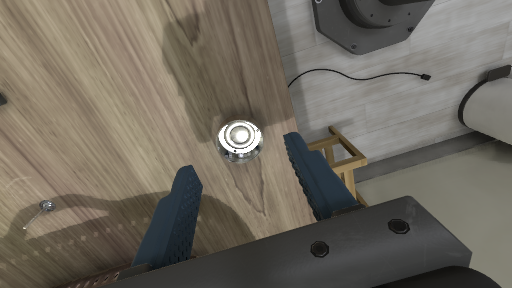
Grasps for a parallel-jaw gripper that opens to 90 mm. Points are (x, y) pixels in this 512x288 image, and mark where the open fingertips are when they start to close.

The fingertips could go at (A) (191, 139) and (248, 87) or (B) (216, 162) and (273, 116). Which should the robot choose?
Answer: B

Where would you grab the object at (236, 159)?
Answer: [[202, 139], [275, 133]]

